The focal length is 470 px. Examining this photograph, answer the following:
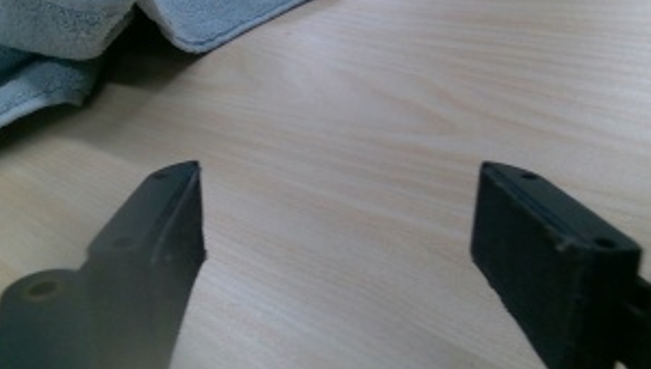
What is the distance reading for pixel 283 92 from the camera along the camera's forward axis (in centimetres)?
22.9

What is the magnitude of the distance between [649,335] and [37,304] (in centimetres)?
8.2

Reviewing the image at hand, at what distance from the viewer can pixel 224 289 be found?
160mm

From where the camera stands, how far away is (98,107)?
24.2 cm

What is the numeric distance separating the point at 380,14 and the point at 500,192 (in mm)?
194

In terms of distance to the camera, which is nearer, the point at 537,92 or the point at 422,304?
the point at 422,304

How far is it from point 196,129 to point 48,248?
0.263 feet

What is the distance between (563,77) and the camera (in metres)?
0.21

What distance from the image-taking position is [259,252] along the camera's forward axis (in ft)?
0.55

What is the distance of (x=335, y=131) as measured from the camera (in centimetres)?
20.7

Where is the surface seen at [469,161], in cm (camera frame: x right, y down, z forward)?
(5.5, -0.9, 18.5)

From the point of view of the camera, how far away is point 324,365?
0.14 m

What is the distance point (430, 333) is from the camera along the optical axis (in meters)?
0.14

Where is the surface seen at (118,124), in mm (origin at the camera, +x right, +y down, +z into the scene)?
(-104, -30, 230)

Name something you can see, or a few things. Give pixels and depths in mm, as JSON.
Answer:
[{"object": "towel", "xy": [1, 24], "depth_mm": 211}]

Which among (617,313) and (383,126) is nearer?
(617,313)

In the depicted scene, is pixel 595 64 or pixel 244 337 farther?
pixel 595 64

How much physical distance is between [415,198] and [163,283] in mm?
120
